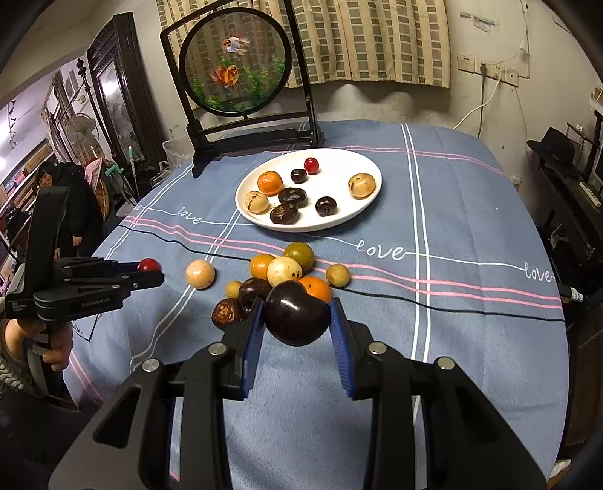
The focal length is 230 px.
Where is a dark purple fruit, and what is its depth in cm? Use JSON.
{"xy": [296, 319], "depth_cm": 10.6}
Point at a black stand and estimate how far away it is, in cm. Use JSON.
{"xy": [241, 98], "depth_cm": 47.8}
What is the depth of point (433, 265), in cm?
25.2
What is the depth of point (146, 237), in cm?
42.4
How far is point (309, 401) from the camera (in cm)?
18.1
